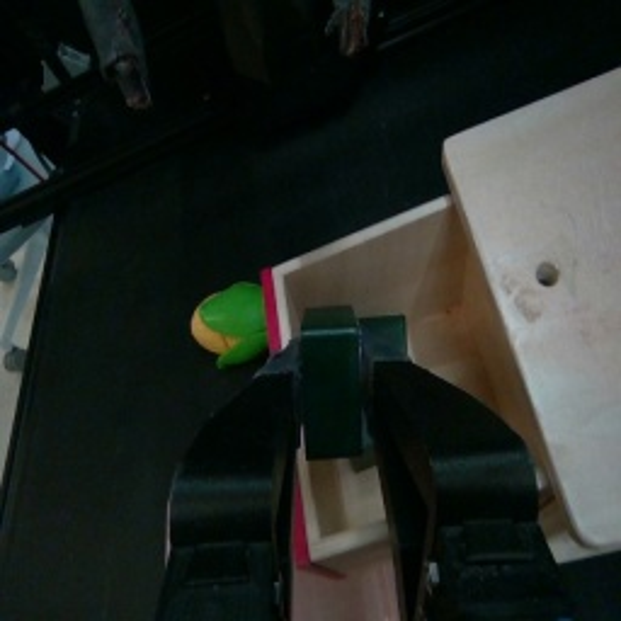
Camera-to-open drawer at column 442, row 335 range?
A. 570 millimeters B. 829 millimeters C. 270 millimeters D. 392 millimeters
C.
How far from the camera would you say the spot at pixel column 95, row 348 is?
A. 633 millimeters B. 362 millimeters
B.
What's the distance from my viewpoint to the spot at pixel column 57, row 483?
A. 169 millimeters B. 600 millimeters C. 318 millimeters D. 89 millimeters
C.
